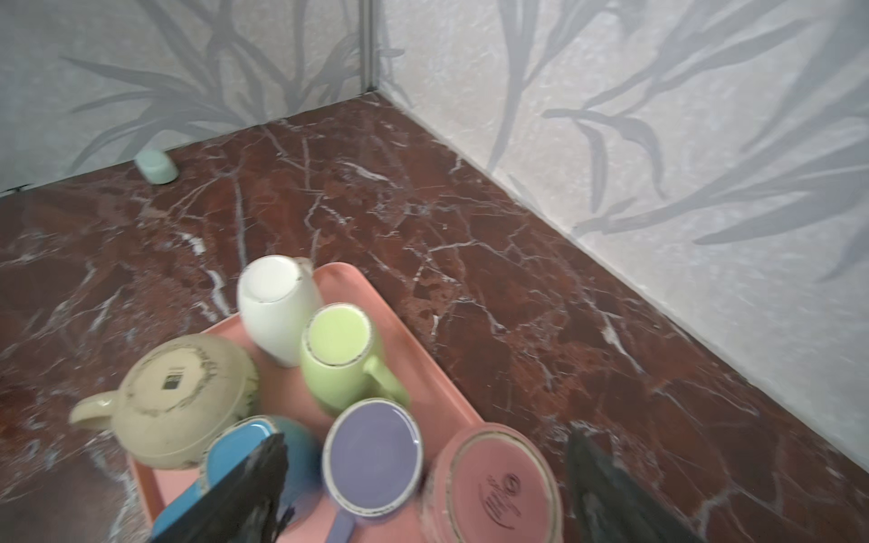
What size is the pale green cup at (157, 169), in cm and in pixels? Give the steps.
True span ≈ 5.7 cm
Edges: (145, 150), (167, 183)
Span in pixels = sqrt((167 - 145)^2 + (183 - 150)^2) = 40 px
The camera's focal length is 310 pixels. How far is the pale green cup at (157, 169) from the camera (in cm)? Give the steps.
Distance from the camera = focal length * true span / span in pixels = 310 * 5.7 / 40 = 44.2 cm
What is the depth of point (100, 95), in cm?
48.3
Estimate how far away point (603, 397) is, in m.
0.370
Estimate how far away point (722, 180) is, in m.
0.375
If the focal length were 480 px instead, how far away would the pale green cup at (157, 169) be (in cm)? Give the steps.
Distance from the camera = focal length * true span / span in pixels = 480 * 5.7 / 40 = 68.4 cm
